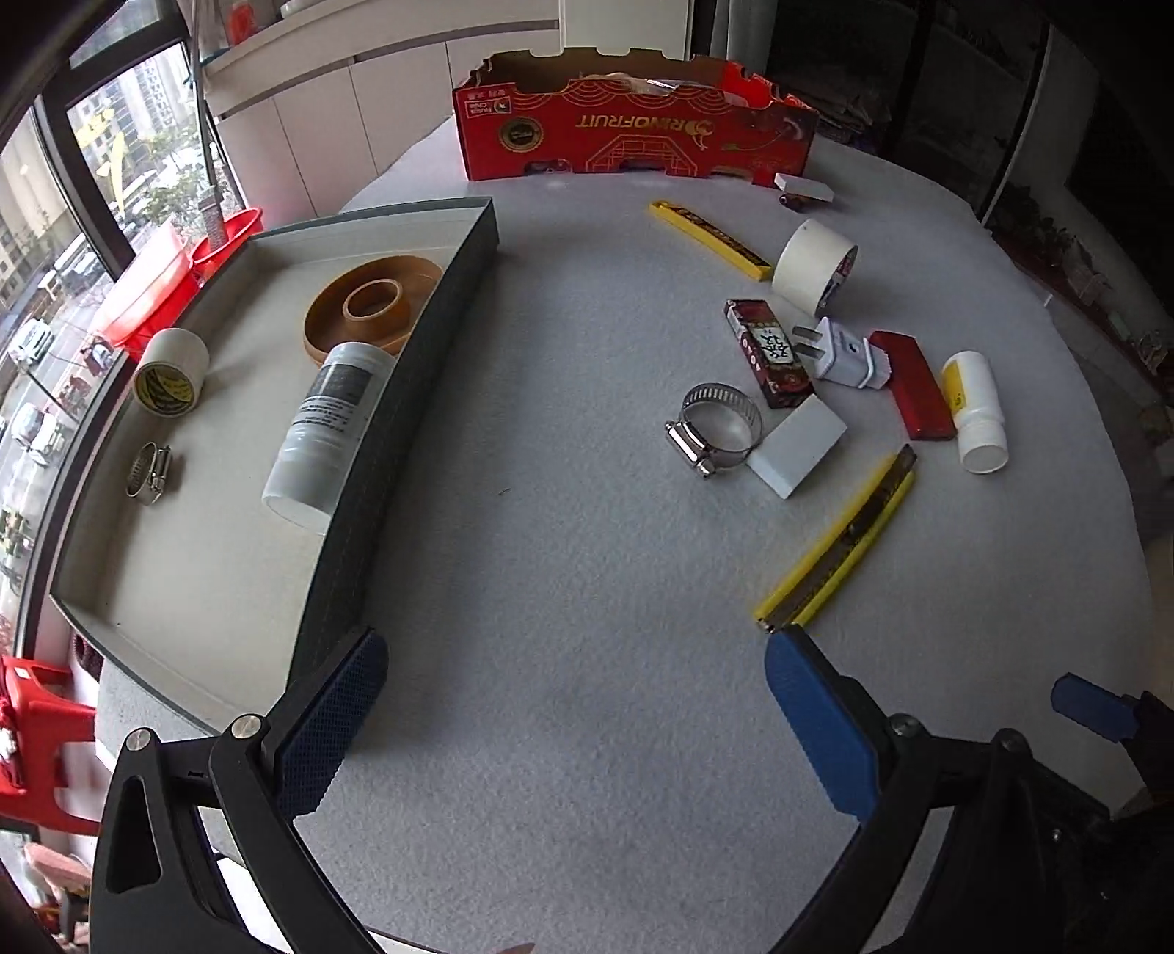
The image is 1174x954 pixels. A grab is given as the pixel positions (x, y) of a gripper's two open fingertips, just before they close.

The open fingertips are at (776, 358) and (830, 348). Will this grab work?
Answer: No

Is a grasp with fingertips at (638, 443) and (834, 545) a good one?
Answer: No

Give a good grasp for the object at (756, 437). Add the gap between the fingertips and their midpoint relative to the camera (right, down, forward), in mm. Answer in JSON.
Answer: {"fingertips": [[677, 388], [836, 473]], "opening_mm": 79, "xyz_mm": [78, -30, 179]}

